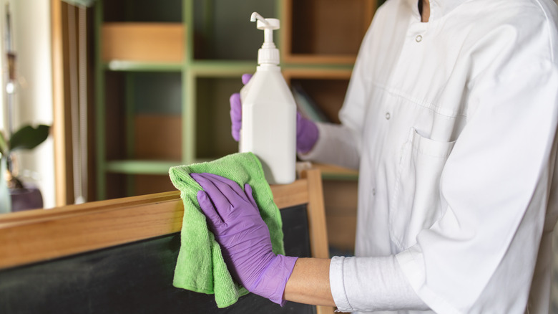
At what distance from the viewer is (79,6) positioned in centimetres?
183

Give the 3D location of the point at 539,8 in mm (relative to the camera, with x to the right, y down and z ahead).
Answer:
(429, -244, 692)

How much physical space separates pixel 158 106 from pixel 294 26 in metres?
0.82

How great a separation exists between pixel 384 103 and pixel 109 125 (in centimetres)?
153

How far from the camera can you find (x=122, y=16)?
7.06ft

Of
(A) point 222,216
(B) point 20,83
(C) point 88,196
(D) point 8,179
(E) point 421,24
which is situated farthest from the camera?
(C) point 88,196

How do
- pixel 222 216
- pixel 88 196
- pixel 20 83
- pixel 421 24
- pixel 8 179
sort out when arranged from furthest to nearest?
pixel 88 196, pixel 20 83, pixel 8 179, pixel 421 24, pixel 222 216

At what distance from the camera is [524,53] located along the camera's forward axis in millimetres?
655

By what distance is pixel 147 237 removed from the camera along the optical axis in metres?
0.56

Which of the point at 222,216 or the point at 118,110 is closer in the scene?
the point at 222,216

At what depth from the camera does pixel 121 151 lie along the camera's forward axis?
2227 millimetres

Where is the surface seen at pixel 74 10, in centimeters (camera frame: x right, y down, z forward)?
(-88, -63, 181)

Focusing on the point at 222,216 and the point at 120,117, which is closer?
the point at 222,216

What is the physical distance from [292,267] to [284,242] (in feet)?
0.40

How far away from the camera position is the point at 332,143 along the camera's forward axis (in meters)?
1.28

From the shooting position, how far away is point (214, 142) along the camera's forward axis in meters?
2.21

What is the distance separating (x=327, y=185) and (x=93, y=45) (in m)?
1.31

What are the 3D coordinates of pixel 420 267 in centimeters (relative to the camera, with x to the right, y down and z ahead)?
(22, 17, 65)

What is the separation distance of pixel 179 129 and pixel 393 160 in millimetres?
1527

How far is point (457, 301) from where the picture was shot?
2.11 feet

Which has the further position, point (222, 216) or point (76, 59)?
point (76, 59)

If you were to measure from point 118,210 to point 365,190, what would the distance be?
0.72m

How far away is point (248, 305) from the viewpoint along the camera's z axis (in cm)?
69
